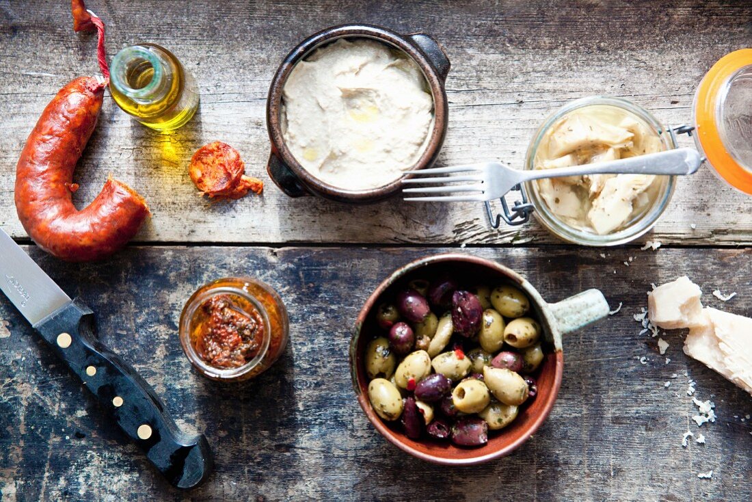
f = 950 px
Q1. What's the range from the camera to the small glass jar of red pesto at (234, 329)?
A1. Somewhere near 0.623 meters.

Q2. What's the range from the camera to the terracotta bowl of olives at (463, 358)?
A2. Somewhere near 0.607 meters.

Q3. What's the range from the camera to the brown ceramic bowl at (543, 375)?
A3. Somewhere near 0.609 meters.

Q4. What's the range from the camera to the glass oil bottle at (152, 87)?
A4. Somewhere near 0.628 meters.

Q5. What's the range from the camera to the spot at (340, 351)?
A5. Somewhere near 0.676 meters.

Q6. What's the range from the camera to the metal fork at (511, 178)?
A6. Somewhere near 0.615 meters.

